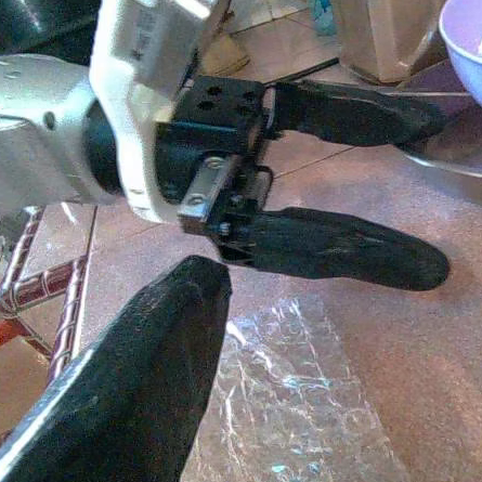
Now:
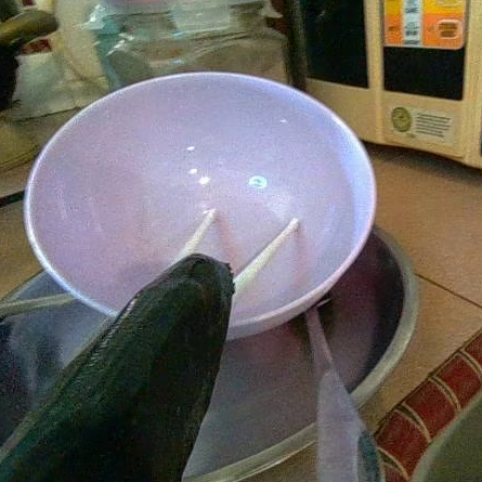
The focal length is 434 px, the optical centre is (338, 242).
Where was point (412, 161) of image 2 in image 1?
out of view
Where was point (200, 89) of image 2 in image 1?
out of view
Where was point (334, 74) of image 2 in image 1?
out of view
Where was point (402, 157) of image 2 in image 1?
out of view
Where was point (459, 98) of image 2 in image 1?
out of view
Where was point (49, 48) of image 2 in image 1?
out of view
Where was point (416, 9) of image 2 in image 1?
out of view
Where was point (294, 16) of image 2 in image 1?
out of view
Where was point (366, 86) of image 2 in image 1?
out of view
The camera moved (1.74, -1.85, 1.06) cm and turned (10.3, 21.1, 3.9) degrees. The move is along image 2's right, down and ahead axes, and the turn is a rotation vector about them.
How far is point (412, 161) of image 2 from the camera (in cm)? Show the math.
In image 1: out of view, so can't triangulate
Estimated depth ≈ 35.5 cm
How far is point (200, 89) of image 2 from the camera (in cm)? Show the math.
In image 1: out of view, so can't triangulate
Estimated depth ≈ 22.4 cm
